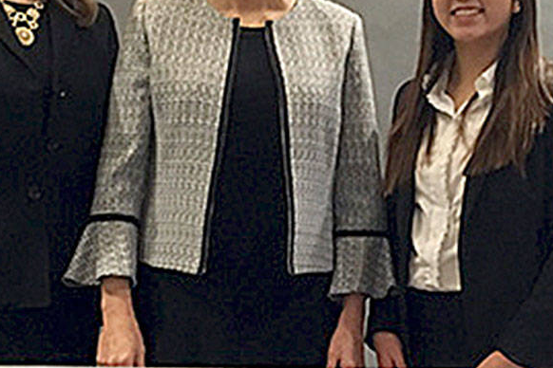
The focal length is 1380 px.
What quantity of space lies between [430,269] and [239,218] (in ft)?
1.28

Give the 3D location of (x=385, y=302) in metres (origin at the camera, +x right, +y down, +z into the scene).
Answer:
(0.22, 0.24, 2.75)

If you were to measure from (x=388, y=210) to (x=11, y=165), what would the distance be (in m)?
0.75

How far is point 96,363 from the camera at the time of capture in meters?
2.75

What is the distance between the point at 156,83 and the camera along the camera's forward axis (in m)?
2.72

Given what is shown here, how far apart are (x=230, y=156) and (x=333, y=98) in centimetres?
24

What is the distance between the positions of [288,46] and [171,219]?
41 cm

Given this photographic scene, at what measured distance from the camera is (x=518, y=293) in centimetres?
267

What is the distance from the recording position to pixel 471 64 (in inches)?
110

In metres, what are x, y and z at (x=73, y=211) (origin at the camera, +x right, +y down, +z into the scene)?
(-0.40, 0.06, 2.76)

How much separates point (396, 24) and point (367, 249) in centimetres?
57

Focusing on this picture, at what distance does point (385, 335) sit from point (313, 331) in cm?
15

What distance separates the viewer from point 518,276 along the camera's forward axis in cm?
267

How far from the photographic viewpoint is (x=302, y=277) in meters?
2.72

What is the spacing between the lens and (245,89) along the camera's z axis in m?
2.69

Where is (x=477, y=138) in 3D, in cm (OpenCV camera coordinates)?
(40, -9, 270)

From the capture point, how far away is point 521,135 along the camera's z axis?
266 cm

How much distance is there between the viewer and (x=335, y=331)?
2753mm
